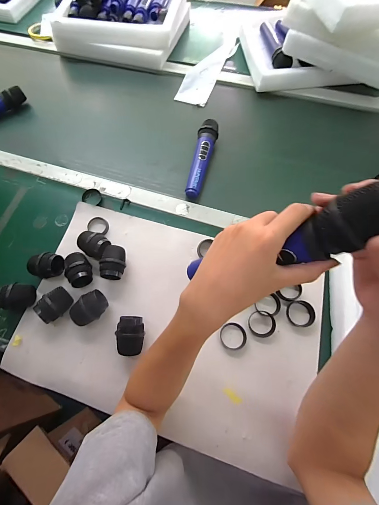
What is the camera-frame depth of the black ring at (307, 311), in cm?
42.7
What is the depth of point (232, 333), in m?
0.417
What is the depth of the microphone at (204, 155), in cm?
56.4
